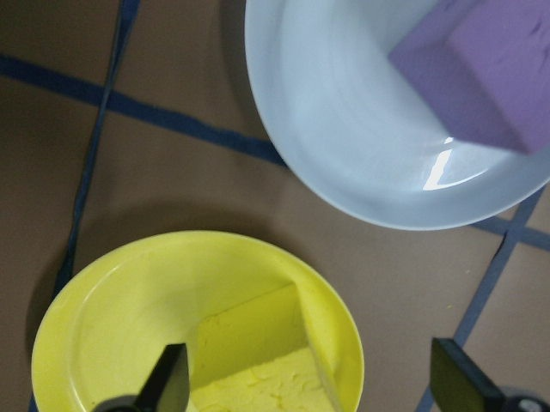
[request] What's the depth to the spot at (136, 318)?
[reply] About 25.0 centimetres.
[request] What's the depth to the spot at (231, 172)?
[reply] Roughly 23.2 centimetres.
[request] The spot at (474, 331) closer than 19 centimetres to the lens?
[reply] no
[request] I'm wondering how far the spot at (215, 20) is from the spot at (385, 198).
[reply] Around 13.5 centimetres.
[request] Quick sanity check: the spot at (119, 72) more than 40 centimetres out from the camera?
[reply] no
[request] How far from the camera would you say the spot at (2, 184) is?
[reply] The spot at (2, 184) sits about 22.2 centimetres away.
